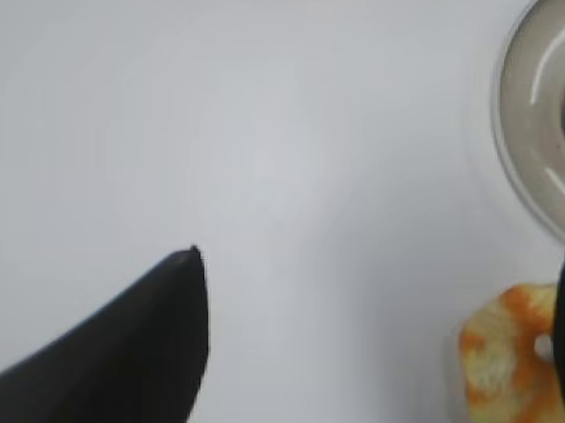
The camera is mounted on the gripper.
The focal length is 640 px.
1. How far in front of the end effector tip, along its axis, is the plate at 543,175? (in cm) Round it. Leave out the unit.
27
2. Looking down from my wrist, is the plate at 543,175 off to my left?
No.
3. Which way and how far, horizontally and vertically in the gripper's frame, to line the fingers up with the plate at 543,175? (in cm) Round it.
right: 11 and down: 10
